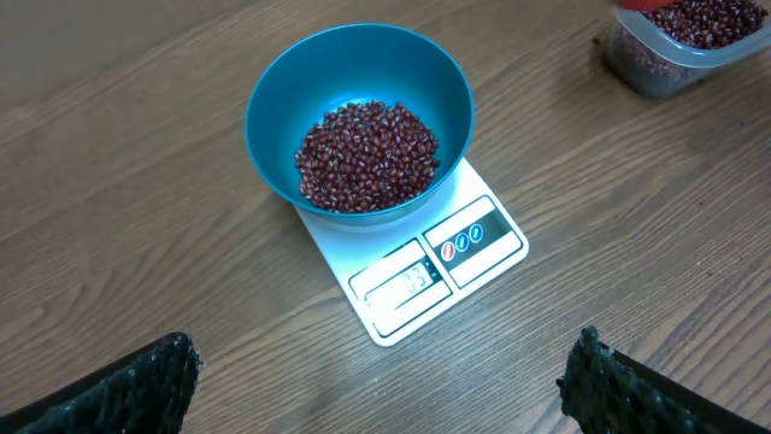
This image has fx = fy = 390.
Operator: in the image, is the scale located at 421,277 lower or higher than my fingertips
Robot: Higher.
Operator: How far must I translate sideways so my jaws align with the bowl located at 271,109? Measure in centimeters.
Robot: Left 9.3 cm.
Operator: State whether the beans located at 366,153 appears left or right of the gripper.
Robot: Left.
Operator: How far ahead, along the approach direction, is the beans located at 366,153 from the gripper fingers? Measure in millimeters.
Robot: 248 mm.
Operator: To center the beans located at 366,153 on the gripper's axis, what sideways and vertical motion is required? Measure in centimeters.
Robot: Left 1.7 cm, then down 2.4 cm.
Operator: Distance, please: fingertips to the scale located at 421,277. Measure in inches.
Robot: 9.0 in.
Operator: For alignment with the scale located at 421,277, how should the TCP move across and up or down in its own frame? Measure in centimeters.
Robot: Right 2.8 cm, then down 11.4 cm.
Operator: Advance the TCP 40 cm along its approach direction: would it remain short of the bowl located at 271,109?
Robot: No.
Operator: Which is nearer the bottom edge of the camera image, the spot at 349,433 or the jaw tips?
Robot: The spot at 349,433.
